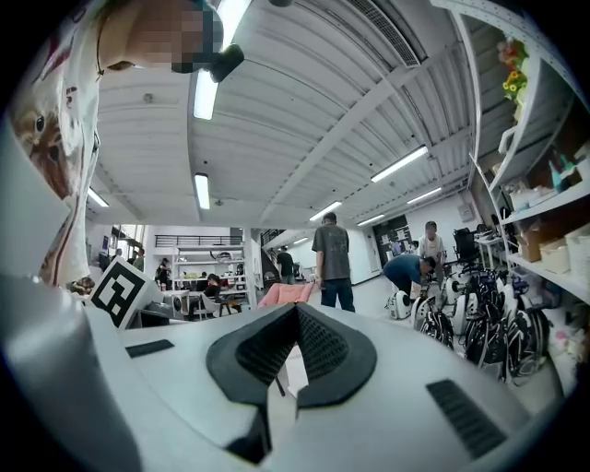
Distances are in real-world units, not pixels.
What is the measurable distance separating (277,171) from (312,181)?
87.4 cm

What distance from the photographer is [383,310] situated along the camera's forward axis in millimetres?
2241

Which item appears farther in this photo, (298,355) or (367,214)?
(367,214)

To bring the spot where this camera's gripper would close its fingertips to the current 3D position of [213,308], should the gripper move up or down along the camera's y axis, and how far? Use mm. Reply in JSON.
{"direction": "down", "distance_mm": 1067}

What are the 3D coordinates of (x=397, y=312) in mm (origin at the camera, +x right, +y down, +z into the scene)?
(1462, 1125, 1608)

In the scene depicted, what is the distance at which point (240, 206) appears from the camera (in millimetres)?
3745

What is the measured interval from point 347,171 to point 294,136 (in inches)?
58.83

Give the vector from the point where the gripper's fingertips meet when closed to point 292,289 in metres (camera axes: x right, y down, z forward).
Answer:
(-0.043, 0.563, 1.381)

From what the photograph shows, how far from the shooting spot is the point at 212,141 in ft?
5.34

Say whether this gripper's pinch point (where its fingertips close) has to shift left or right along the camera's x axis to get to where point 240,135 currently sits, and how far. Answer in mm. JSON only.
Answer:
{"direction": "left", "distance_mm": 811}

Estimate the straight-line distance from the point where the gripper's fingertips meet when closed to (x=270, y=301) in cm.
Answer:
161.5

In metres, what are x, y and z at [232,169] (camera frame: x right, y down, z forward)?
(-1.184, -1.209, 2.290)

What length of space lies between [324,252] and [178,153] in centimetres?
261.6

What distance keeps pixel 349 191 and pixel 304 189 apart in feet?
4.39

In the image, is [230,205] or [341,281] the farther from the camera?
[230,205]

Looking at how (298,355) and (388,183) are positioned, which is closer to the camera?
(298,355)

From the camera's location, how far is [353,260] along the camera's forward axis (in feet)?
17.47

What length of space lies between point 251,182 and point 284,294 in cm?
236.2

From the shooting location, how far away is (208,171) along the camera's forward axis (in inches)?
85.83

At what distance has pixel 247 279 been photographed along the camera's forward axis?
12.912ft

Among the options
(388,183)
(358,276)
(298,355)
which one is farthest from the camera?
(358,276)

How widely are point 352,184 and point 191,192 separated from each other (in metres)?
3.82

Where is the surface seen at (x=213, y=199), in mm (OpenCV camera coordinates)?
(-2086, -877, 3110)

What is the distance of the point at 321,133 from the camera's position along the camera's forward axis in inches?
72.21

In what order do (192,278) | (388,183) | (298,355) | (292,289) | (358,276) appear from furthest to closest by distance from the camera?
(358,276) → (388,183) → (192,278) → (292,289) → (298,355)

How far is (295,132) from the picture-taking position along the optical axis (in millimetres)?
1776

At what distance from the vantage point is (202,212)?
11.832 feet
